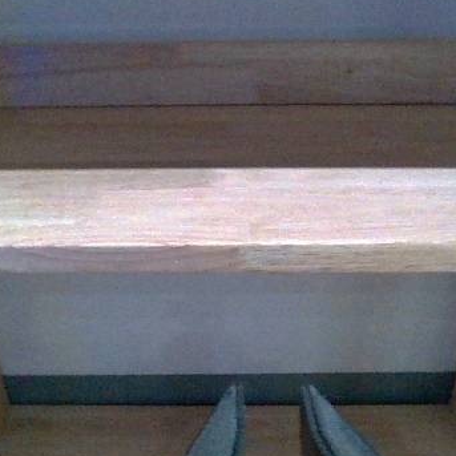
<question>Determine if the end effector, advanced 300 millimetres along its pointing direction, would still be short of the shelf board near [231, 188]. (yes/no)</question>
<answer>no</answer>
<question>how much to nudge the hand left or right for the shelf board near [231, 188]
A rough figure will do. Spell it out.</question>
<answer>four millimetres to the left</answer>
